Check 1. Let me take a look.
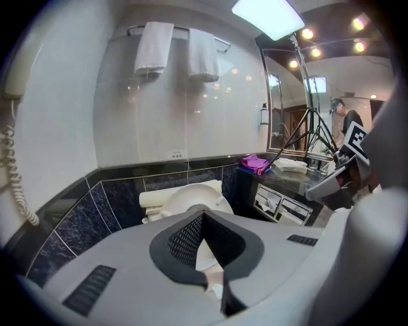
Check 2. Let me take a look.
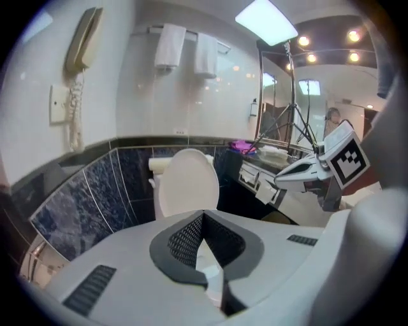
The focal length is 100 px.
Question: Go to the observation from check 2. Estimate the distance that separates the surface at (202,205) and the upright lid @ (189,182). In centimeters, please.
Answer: 17.6 cm

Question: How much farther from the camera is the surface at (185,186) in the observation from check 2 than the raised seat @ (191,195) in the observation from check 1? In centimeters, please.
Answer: 15.9 cm

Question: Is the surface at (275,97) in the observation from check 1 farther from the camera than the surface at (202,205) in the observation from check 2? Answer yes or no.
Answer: Yes

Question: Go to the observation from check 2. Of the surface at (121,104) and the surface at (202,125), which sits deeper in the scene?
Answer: The surface at (202,125)

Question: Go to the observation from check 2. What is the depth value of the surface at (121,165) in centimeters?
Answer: 52.0 cm

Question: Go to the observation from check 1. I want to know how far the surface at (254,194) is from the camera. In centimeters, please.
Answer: 54.3 cm

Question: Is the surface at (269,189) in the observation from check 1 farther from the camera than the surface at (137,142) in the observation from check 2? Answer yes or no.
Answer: No

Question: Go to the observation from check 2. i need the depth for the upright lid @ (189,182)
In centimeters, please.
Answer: 51.4 cm

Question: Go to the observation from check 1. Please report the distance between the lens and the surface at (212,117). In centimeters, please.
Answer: 50.6 cm

